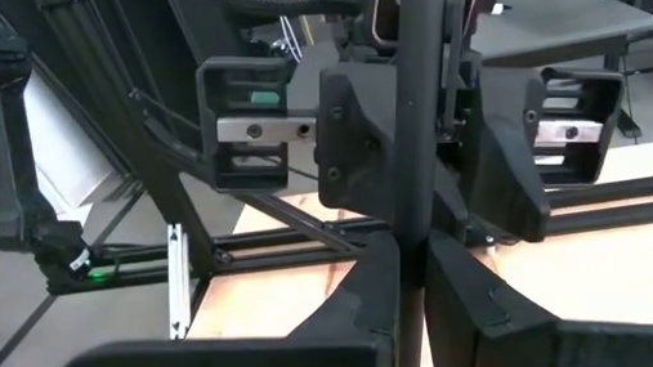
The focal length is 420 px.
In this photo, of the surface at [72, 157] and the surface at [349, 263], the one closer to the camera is the surface at [349, 263].
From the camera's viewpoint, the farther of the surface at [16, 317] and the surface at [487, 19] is the surface at [16, 317].
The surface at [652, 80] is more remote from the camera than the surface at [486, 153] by 238.6 cm.
